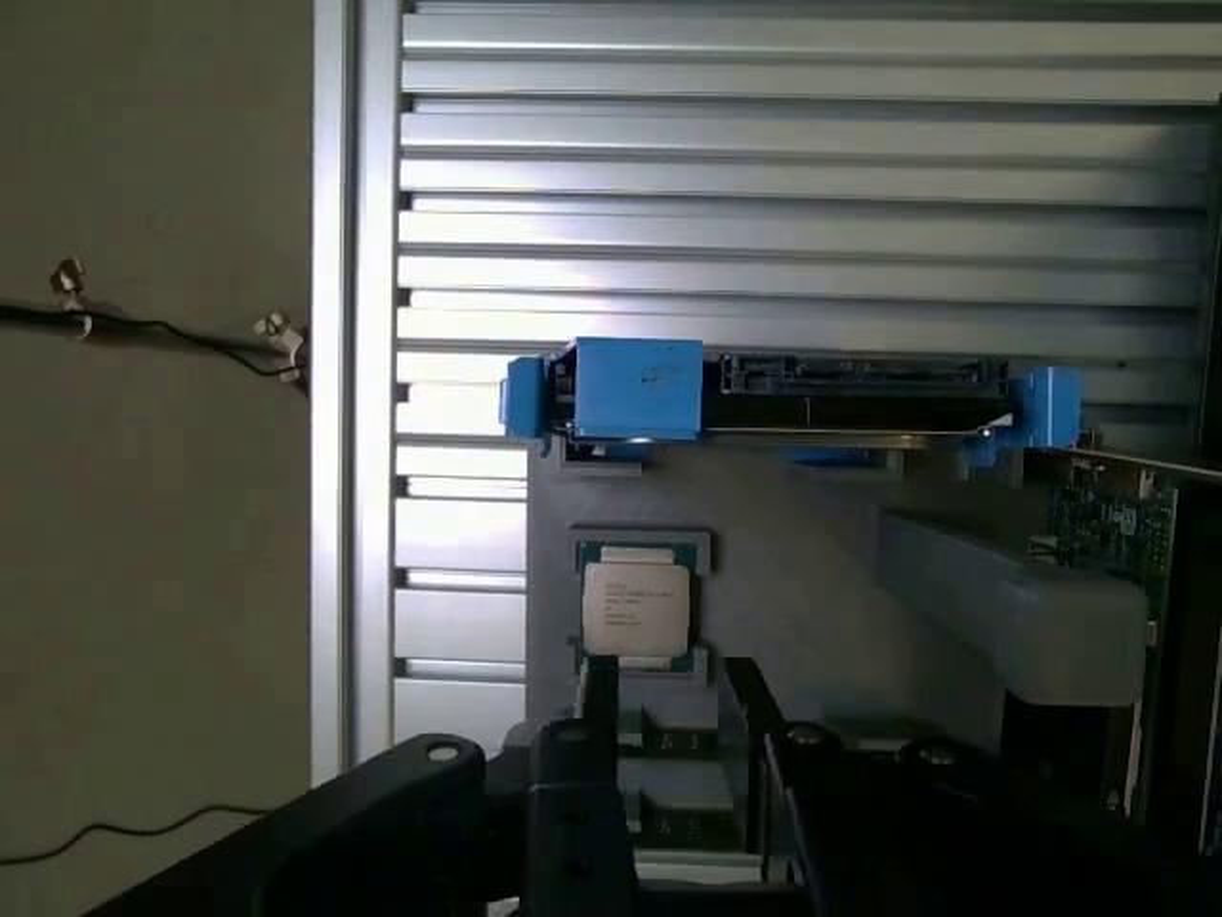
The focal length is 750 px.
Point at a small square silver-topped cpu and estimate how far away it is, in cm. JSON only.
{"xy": [636, 608], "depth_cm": 29.2}
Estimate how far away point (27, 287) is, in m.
1.18
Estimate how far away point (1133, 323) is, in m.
0.30
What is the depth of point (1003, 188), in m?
0.30
